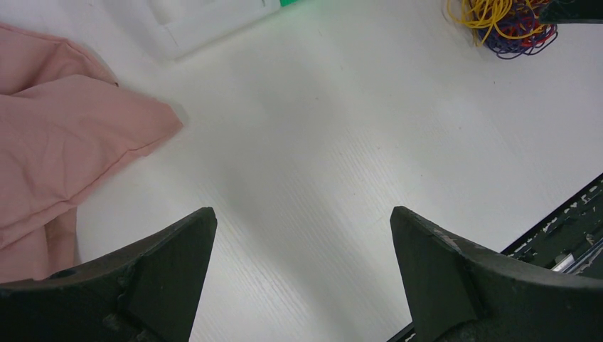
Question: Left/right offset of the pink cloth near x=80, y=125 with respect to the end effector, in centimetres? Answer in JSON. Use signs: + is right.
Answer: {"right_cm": -18.2}

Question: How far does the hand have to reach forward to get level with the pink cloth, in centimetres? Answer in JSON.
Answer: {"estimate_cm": 10.9}

